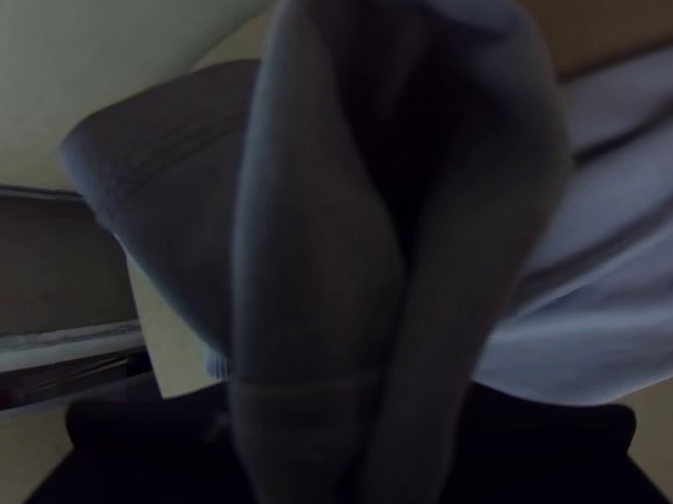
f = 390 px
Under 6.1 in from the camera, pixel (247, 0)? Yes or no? No.
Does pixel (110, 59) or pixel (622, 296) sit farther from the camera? My answer is pixel (110, 59).
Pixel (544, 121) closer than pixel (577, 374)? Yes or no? Yes.
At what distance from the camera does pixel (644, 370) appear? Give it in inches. That's 6.6 in.
